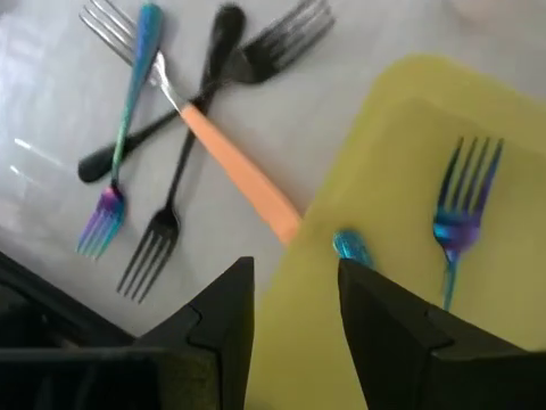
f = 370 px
Q1. How far away from the viewer does the point at (71, 335) sit?
A1. about 28.5 cm

Q2. Give me the range from the camera to the point at (263, 130).
A2. about 23.1 cm

Q3. Now find how far the point at (131, 30) is from the point at (471, 301).
A3. about 27.2 cm

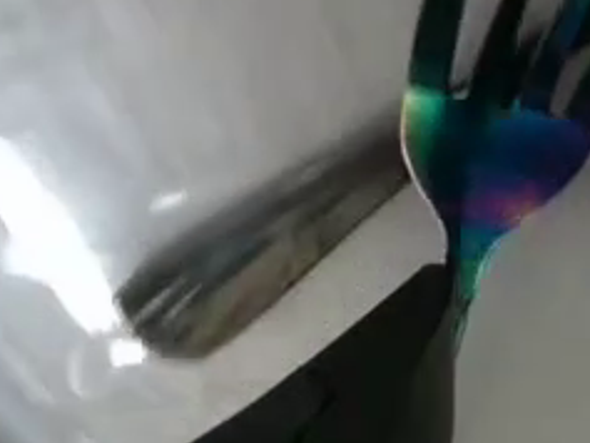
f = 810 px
Q4. How far away from the viewer does the point at (130, 332) sit?
A4. about 14.9 cm

Q5. Give me the range from the camera to the point at (277, 43).
A5. about 10.3 cm

Q6. Now find how far the point at (212, 38) is from the point at (177, 55).
A6. about 0.6 cm

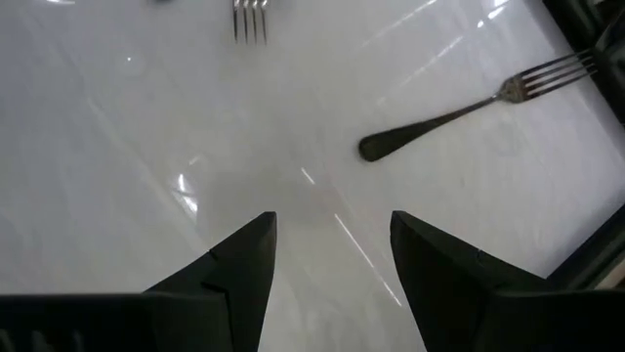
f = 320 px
Q7. How far away from the viewer does the point at (517, 180) sit?
A7. about 27.0 cm

Q8. Give me the range from the camera to the point at (413, 146).
A8. about 25.6 cm

Q9. Now find how far the point at (148, 35) is from the point at (413, 146).
A9. about 21.3 cm

